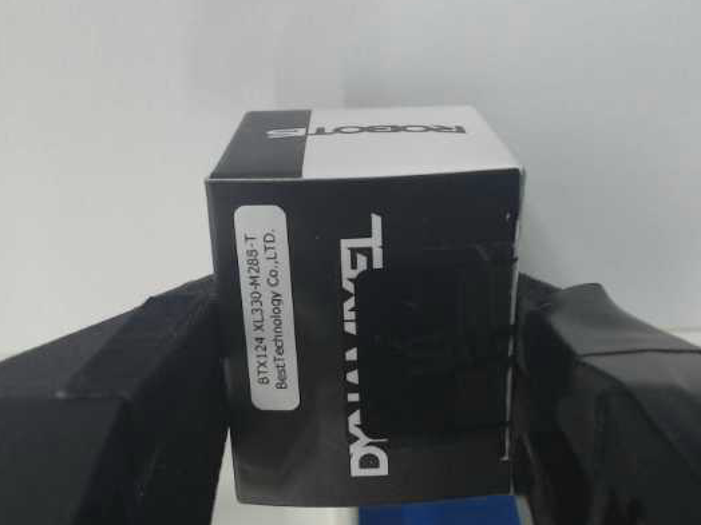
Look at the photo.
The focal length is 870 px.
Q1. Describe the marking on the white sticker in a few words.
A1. Black printed text

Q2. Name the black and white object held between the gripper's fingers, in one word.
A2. Box

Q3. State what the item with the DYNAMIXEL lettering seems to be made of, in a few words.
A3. Printed cardboard

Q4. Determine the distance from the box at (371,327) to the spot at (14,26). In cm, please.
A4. It comes to 11.3 centimeters.

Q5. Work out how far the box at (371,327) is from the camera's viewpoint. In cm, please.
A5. Roughly 13.3 centimeters from the viewpoint.

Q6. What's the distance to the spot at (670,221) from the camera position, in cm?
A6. About 20.0 centimeters from the camera.

